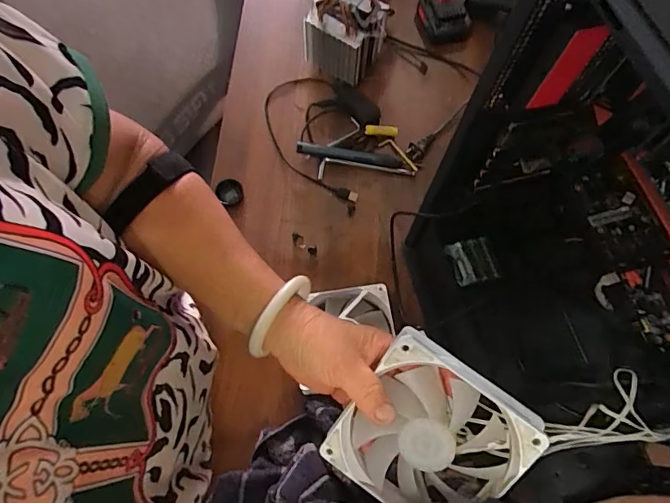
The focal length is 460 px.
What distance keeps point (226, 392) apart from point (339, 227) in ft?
0.860

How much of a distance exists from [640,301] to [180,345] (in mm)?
438

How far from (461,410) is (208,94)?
31.79 inches

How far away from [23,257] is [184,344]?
7.04 inches

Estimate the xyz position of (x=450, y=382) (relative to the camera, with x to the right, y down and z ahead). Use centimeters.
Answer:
(8.5, 9.7, 34.1)

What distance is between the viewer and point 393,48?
75.2cm

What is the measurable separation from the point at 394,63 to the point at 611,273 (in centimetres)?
46.6

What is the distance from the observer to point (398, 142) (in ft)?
2.252

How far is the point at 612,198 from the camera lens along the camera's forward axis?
0.407m

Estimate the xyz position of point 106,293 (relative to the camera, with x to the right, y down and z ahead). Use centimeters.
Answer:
(-12.6, 2.3, 25.3)

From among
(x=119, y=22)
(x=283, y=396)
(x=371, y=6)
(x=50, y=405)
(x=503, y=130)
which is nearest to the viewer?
(x=50, y=405)

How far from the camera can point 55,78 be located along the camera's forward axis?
0.271 m

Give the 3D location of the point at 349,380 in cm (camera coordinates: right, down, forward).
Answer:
(1.0, 9.1, 32.6)

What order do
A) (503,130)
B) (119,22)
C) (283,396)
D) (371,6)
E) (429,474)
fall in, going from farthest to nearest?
(119,22) → (371,6) → (283,396) → (503,130) → (429,474)

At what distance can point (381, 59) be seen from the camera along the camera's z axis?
74.8cm

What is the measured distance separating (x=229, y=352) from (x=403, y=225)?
28.6cm

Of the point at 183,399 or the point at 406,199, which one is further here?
the point at 406,199

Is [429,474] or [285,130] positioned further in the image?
[285,130]

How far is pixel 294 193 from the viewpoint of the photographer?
2.167 ft

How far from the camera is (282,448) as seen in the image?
0.530 m

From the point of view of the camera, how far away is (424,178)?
683mm

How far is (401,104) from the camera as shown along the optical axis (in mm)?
728

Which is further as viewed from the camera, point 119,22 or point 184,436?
point 119,22
